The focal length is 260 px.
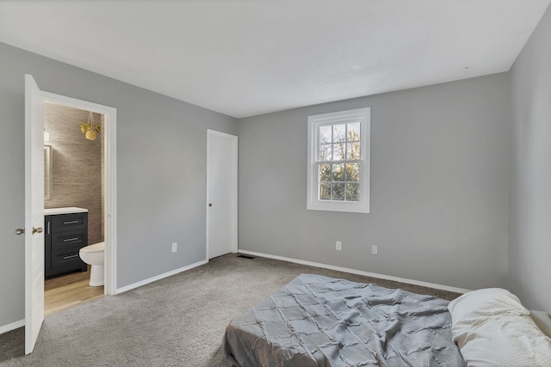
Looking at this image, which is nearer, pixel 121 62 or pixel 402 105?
pixel 121 62

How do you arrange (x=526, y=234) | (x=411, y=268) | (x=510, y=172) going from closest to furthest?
(x=526, y=234)
(x=510, y=172)
(x=411, y=268)

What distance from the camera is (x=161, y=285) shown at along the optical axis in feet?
11.1

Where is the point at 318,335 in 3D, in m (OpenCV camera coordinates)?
(0.26, 0.92, 1.59)

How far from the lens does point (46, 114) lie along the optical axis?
156 inches

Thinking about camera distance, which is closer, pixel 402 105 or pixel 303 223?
pixel 402 105

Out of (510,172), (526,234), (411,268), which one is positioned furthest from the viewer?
(411,268)

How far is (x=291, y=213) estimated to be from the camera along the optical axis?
4.39 m

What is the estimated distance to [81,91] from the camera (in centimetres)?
284

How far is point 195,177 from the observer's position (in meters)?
4.17

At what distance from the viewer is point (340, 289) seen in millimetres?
2240

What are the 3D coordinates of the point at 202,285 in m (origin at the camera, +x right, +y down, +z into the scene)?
(-0.93, 1.31, 3.38)

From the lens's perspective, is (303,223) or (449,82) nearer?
(449,82)

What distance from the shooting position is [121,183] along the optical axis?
10.5ft

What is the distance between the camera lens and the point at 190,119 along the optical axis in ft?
13.3

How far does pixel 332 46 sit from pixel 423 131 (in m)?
1.76

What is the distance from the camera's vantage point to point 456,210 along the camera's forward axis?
3164mm

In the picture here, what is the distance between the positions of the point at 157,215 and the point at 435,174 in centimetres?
365

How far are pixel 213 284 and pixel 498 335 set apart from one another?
2.90 meters

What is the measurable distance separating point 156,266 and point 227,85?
257 centimetres

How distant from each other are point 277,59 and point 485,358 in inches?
104

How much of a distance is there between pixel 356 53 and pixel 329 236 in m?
2.56

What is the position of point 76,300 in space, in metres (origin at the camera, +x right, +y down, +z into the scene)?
(-2.25, 1.32, 2.98)
